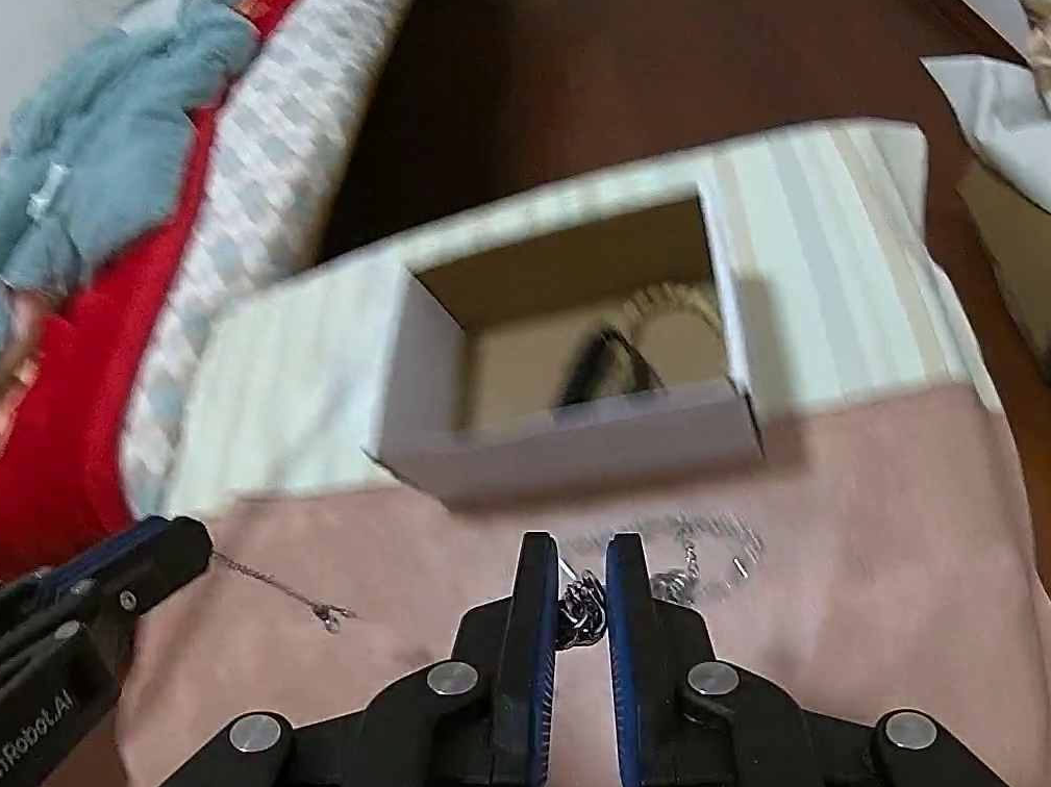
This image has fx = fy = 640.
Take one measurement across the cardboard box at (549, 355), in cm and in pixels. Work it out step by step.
True size ≈ 13.7 cm
Edges: (530, 237), (571, 487)
Apparent size = √((571 − 530)² + (487 − 237)²) = 253 px
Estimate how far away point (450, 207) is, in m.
1.25
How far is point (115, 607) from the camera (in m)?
0.12
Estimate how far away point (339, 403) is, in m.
0.42
